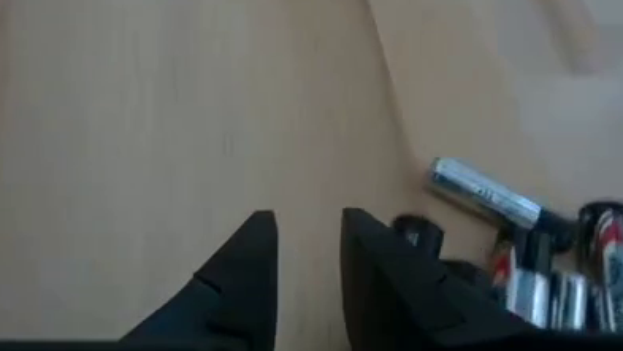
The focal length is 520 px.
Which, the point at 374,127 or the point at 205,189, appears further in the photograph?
the point at 374,127

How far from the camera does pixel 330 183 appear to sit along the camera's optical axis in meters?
0.156

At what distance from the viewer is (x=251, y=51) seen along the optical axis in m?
0.173

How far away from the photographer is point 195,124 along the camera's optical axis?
155 mm

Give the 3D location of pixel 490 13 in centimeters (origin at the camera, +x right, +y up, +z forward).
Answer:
(6.9, 6.3, 20.7)

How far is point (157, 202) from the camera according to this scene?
141mm

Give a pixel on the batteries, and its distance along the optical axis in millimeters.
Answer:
[571, 302], 145 millimeters

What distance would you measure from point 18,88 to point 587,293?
17.3 centimetres

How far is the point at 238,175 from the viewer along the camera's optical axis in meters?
0.150

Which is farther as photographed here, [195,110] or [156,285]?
[195,110]

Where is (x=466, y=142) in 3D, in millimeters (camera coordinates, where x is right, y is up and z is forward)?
(49, 11, 174)

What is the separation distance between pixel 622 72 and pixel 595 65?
11 mm

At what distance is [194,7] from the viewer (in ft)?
0.581

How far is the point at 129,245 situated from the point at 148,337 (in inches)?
3.20

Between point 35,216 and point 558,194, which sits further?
point 558,194

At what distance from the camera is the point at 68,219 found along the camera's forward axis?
5.22 inches

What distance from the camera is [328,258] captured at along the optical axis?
145mm

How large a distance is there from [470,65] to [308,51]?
2.32 inches
